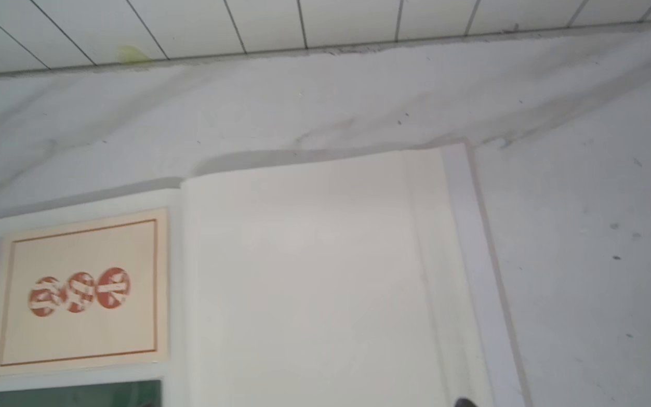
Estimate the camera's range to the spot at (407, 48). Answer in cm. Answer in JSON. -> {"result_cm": 29.8}
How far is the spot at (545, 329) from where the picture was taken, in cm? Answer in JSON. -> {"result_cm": 22.5}
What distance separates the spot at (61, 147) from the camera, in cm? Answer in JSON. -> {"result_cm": 30.1}
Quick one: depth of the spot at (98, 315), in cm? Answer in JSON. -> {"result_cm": 24.7}
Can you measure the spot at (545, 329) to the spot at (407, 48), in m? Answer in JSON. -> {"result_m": 0.217}
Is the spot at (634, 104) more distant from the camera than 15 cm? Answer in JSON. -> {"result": true}
